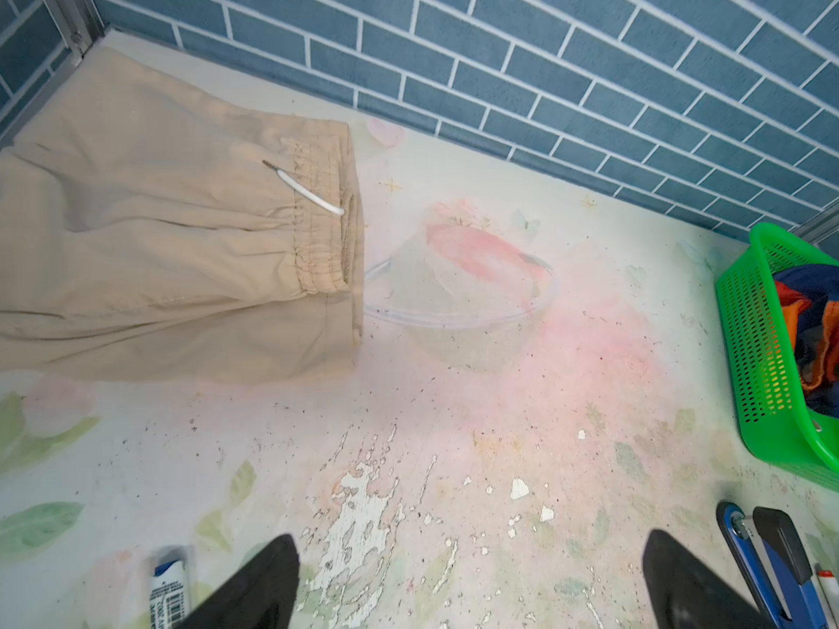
Please report the left/right offset of the cloth @ column 161, row 265 from the gripper.
Answer:
left by 0.237 m
how far ahead along the gripper direction is the cloth @ column 161, row 265
Answer:
approx. 0.214 m
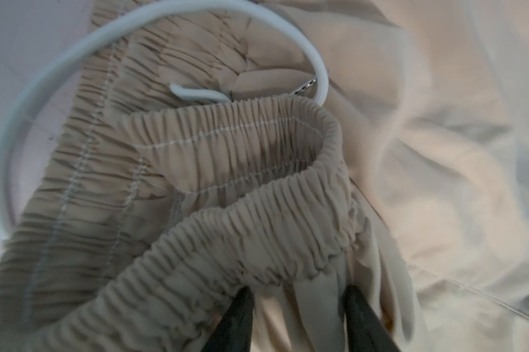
Please report the left/right offset of the white drawstring @ column 53, row 76 from the gripper.
Answer:
left by 0.093 m
how far ahead along the gripper direction is the white drawstring @ column 53, row 76
Answer:
approx. 0.035 m
